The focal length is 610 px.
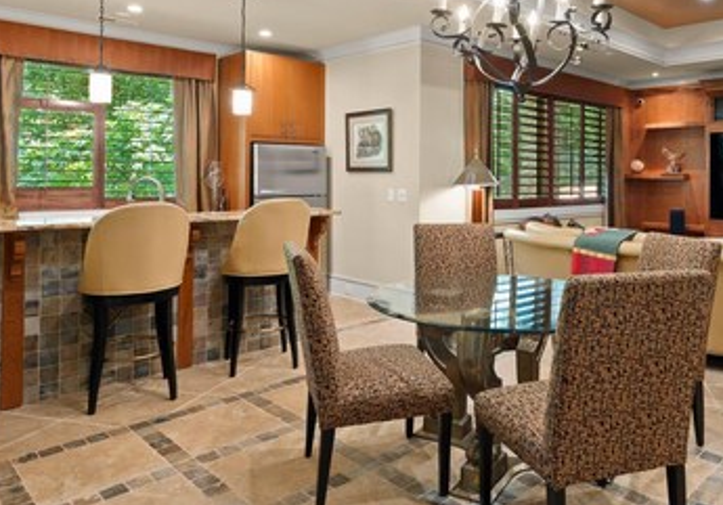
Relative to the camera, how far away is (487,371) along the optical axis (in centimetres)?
263

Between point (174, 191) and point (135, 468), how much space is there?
370 centimetres

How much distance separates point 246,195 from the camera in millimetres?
5968

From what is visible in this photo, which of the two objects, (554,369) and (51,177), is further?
(51,177)

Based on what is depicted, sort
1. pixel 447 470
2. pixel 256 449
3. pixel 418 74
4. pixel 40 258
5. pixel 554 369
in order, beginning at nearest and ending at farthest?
pixel 554 369 < pixel 447 470 < pixel 256 449 < pixel 40 258 < pixel 418 74

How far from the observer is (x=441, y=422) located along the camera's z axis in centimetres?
245

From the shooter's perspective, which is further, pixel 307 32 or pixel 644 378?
pixel 307 32

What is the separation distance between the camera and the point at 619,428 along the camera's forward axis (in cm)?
185

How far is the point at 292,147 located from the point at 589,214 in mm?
3946

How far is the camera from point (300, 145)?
6.22m

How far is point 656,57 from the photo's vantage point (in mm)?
6345

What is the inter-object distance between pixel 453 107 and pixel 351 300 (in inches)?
84.6

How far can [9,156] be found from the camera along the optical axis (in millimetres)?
5322

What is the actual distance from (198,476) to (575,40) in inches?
98.4

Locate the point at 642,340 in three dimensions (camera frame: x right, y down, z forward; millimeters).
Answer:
(841, 260, 1753)

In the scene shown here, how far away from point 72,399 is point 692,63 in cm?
672

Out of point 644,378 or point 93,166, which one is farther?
point 93,166

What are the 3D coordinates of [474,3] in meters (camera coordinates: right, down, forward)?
(0.86, -1.90, 4.33)

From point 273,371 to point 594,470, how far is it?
100 inches

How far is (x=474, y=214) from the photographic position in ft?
18.9

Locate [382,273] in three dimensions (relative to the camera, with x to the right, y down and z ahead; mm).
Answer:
(237, 179, 5966)

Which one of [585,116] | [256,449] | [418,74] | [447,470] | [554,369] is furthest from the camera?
[585,116]

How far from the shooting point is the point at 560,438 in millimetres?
1818
